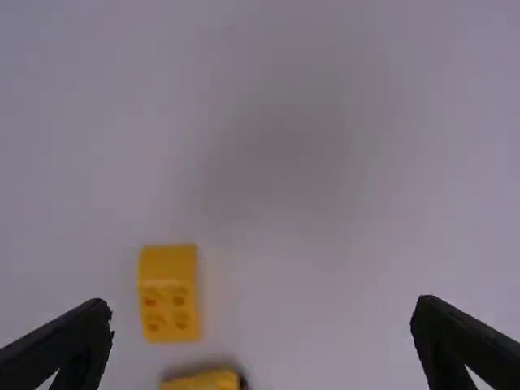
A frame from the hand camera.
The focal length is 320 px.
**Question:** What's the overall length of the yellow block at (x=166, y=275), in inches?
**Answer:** 2.1 in.

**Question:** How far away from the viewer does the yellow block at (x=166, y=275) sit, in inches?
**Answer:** 6.8 in.

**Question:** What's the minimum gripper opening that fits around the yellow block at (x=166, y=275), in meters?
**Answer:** 0.031 m.

